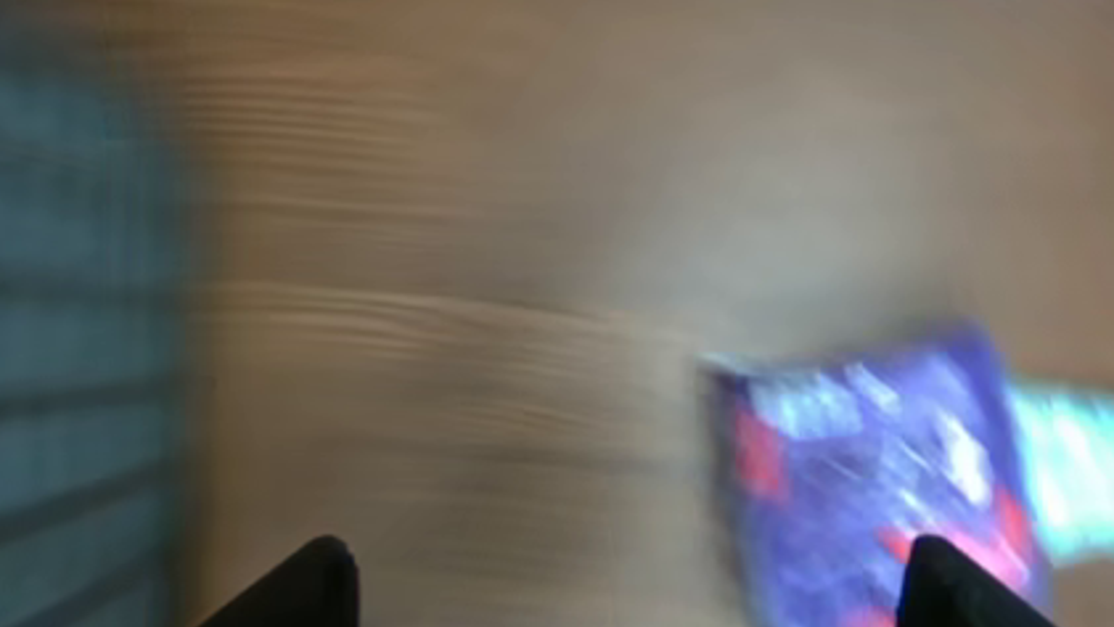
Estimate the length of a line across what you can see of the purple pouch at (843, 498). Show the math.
True size: about 12.1 cm
Endpoints: (740, 520), (1020, 463)
Size in the image = sqrt((1020 - 740)^2 + (520 - 463)^2) = 286 px
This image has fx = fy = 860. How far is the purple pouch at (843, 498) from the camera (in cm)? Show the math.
Depth = focal length * true size / size in the image = 860 * 12.1 / 286 = 36.4 cm
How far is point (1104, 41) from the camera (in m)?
0.44
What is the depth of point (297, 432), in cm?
42.2
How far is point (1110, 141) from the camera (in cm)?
43.5
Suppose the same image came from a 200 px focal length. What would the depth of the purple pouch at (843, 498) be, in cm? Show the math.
Depth = focal length * true size / size in the image = 200 * 12.1 / 286 = 8.5 cm
